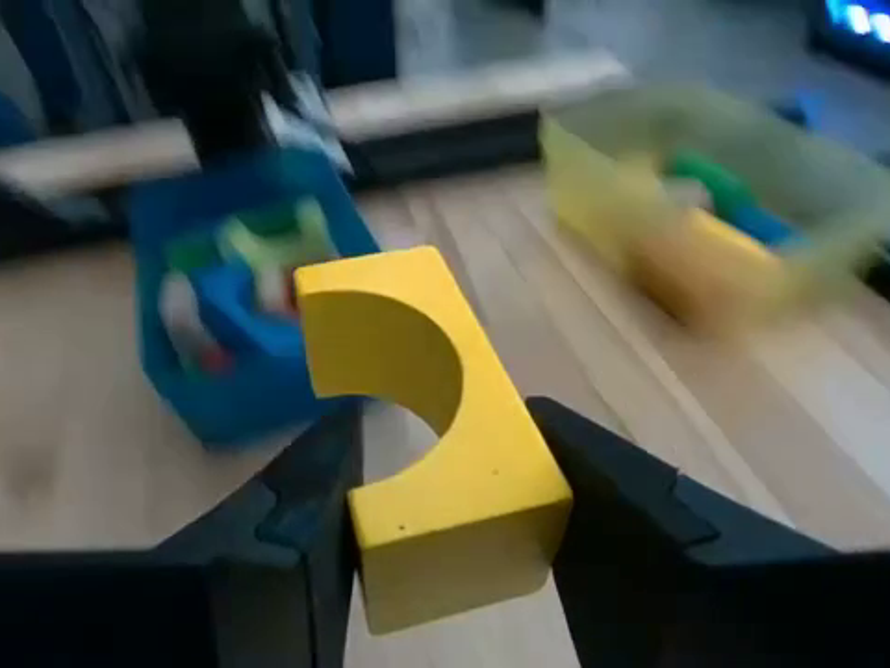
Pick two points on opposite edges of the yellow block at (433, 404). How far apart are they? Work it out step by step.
Real size ≈ 6.7 cm
Opposite edges: (398, 253), (481, 605)
Size in pixels = √((481 - 398)² + (605 - 253)²) = 362 px
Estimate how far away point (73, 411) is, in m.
0.339
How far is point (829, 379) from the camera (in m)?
0.315
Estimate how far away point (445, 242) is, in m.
0.424
